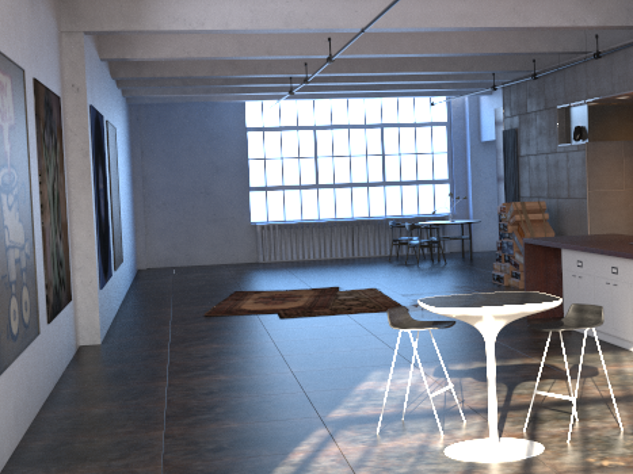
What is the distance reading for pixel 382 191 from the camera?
2738 cm

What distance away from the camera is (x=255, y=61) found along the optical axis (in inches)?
767

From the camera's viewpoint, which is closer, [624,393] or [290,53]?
[624,393]

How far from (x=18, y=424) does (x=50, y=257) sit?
2.86 m

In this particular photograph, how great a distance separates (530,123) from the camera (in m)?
19.4

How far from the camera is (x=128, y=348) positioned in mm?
13287

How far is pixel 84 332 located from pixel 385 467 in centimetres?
730

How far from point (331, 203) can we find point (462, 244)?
3454 mm

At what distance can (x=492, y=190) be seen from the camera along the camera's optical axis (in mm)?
27137

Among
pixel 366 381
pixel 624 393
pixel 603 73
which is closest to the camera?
pixel 624 393

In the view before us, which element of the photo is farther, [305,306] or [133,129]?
[133,129]

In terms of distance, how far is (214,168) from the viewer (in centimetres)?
2682

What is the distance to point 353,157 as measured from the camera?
27.3 metres

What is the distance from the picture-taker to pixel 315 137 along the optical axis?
27142 mm

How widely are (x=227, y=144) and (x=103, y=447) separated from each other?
18936 mm

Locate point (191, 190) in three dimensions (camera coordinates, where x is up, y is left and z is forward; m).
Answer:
(1.02, 2.69, 26.78)

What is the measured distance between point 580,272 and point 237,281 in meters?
10.5

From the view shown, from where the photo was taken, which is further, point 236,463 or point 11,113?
point 11,113

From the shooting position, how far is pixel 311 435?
819cm

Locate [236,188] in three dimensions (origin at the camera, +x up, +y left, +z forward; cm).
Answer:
(106, 173, 2689)

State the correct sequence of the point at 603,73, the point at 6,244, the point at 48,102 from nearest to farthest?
the point at 6,244 < the point at 48,102 < the point at 603,73

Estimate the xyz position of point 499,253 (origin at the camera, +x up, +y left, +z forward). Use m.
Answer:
(-0.27, -2.95, 19.18)

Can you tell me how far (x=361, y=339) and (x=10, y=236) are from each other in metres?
5.21
